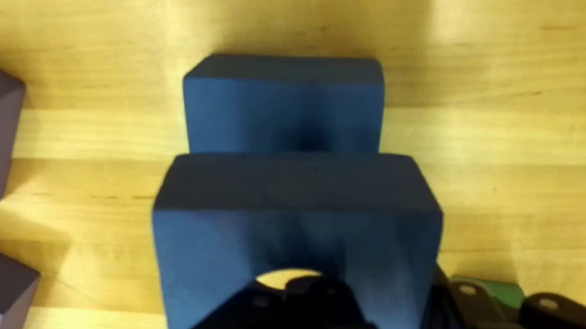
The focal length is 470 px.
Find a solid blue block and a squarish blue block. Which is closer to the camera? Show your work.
Solid blue block: at (269, 103), depth ≈ 17.4 cm
Squarish blue block: at (330, 213), depth ≈ 12.4 cm
Comparison: 12.4 < 17.4
Answer: squarish blue block
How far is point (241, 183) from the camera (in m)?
0.136
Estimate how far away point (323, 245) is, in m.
0.128
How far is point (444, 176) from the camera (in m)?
0.217
